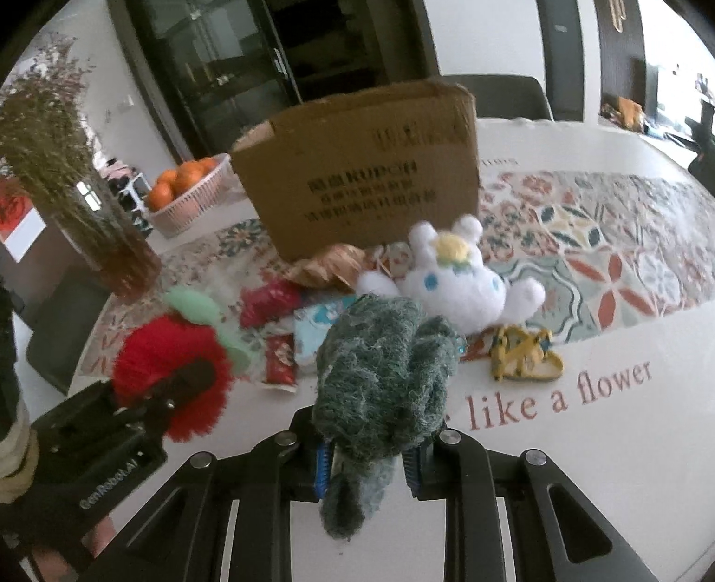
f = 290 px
Operator: Which is farther away in this picture, the spot at pixel (298, 545) or the spot at pixel (199, 91)?
Robot: The spot at pixel (199, 91)
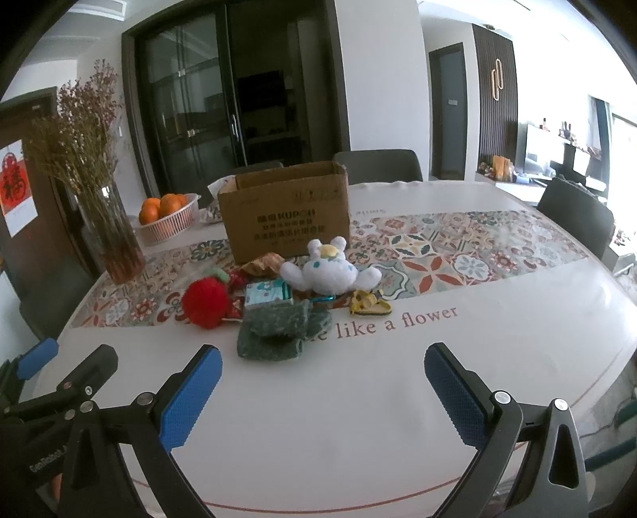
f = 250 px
Operator: Which is farther away in this picture, the spot at pixel (282, 266) or the spot at pixel (446, 188)?
Robot: The spot at pixel (446, 188)
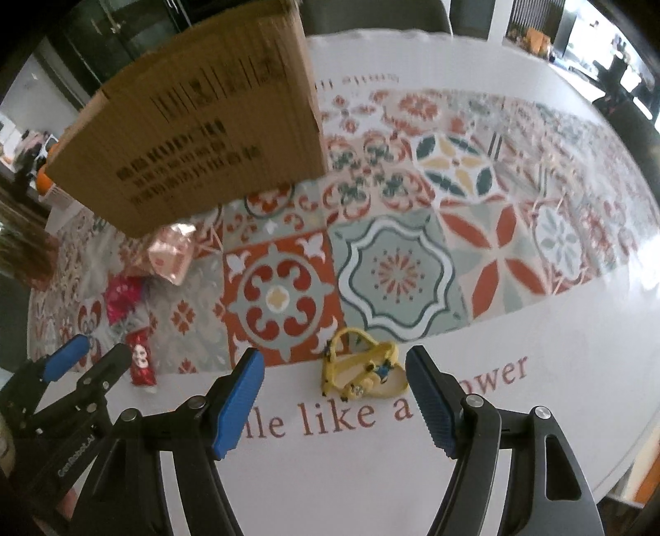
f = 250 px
Operator: Which is farther away in this picture, the spot at pixel (391, 295) or the spot at pixel (337, 123)?
Robot: The spot at pixel (337, 123)
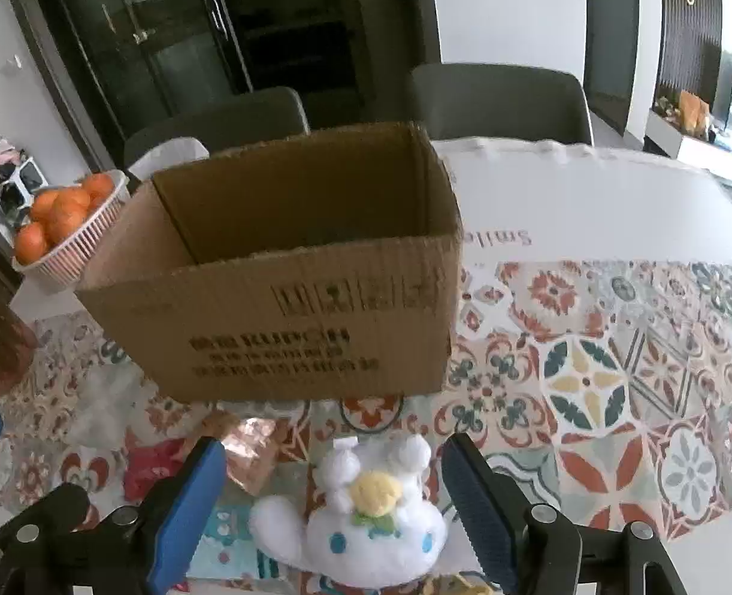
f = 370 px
Operator: Which is farther away in this picture, the spot at pixel (461, 407) or the spot at pixel (266, 478)?
Robot: The spot at pixel (461, 407)
